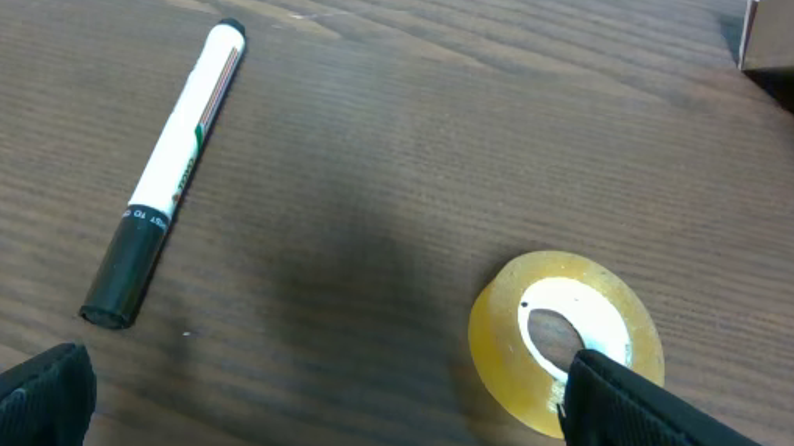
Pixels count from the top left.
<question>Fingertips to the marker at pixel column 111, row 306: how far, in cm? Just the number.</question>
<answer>8.8</answer>
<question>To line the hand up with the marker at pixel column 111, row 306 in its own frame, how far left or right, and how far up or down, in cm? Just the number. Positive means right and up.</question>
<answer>[-6.5, -2.6]</answer>
